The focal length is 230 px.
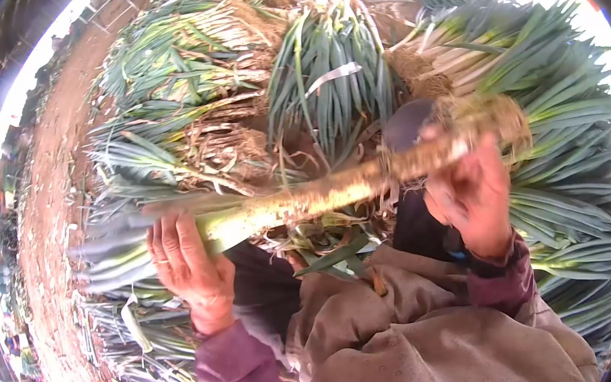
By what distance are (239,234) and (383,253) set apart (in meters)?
0.318

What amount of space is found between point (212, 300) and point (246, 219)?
103 mm

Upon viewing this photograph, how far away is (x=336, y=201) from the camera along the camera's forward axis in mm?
184

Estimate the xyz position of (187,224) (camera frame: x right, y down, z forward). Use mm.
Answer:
(-113, 31, 200)

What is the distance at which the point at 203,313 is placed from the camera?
0.229 metres

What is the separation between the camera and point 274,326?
0.368 meters

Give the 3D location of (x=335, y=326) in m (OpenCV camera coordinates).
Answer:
(0.047, 0.204, 0.306)

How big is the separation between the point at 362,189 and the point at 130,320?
0.957 meters

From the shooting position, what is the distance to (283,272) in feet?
1.608

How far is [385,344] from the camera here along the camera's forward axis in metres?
0.217

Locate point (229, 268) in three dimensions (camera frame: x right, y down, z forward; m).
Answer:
(-0.084, 0.086, 0.238)

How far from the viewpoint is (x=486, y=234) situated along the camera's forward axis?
178 mm

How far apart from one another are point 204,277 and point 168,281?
5.1 cm

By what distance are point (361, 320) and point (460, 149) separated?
0.265m

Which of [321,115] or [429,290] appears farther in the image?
[321,115]

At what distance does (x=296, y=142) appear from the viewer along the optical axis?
836 millimetres

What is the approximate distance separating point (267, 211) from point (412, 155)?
0.128 metres

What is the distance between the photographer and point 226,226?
0.667ft

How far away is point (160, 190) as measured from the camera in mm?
804
